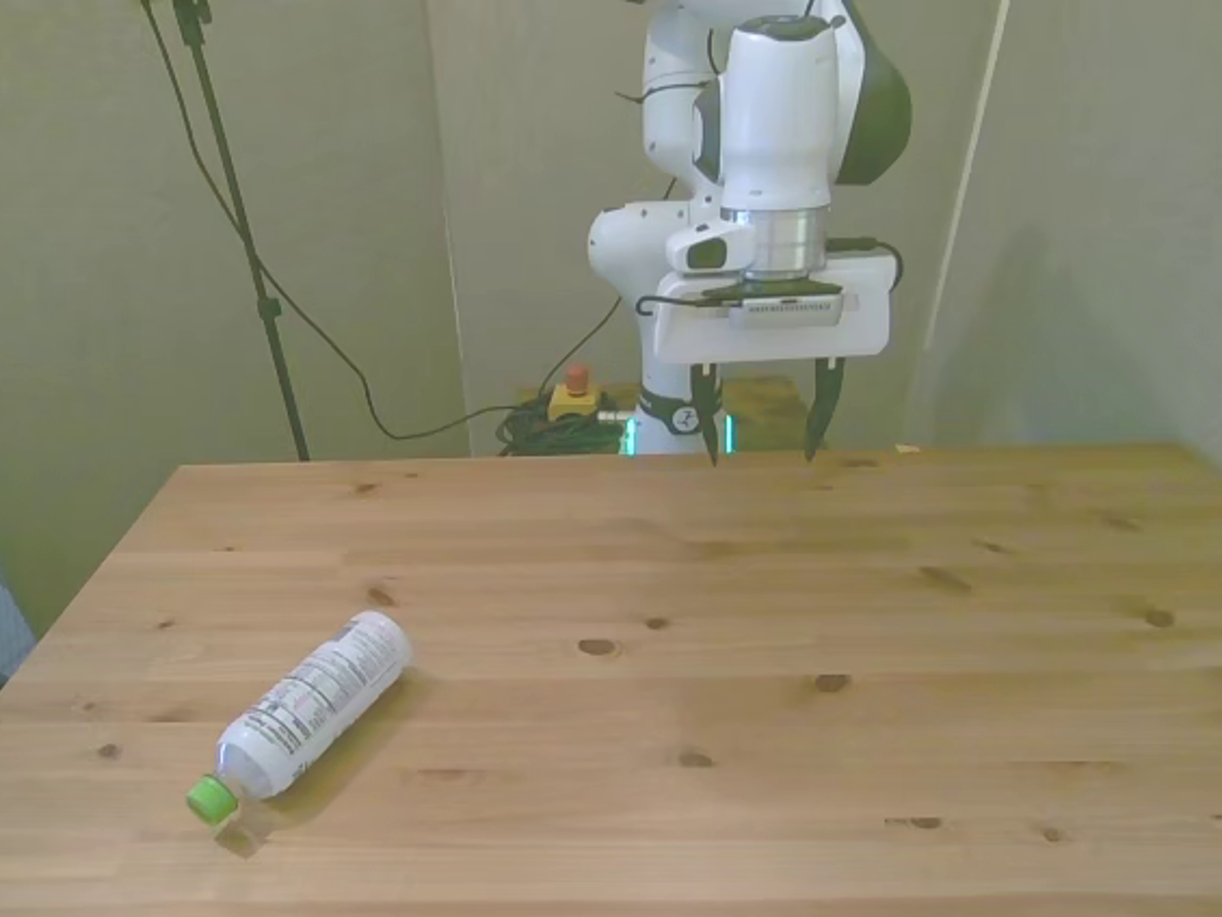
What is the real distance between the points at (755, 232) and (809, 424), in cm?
19.0
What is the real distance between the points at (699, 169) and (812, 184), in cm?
11.2
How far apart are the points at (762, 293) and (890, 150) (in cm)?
16.7
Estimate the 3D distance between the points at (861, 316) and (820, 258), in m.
0.067
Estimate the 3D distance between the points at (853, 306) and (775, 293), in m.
0.072
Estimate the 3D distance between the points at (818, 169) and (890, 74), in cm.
13.3
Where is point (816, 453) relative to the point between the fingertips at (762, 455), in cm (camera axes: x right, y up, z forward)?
4.5, 0.1, -1.4
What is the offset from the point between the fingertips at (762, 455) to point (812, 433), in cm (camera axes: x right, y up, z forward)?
3.9, 1.8, -2.1
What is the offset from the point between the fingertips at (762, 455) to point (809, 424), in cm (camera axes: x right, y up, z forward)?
3.9, 2.6, -1.5
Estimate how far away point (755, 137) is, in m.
0.620
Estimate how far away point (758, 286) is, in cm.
67.8
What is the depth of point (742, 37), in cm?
61.2
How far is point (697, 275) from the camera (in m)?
0.670
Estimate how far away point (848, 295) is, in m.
0.691
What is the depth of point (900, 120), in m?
0.689
